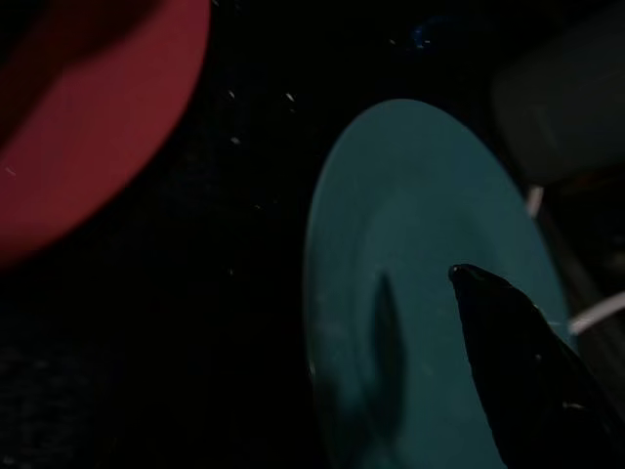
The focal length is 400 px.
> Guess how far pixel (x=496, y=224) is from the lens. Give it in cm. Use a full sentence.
The estimated depth of pixel (x=496, y=224) from the camera is 23.0 cm.
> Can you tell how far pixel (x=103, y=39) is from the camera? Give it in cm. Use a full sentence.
The estimated depth of pixel (x=103, y=39) from the camera is 10.5 cm.
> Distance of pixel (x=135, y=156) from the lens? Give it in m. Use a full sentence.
The camera is separated from pixel (x=135, y=156) by 0.104 m.
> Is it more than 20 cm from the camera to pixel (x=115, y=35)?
No.
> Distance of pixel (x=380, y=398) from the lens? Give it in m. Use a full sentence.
Pixel (x=380, y=398) is at a depth of 0.133 m.
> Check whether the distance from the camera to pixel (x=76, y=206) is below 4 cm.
No.
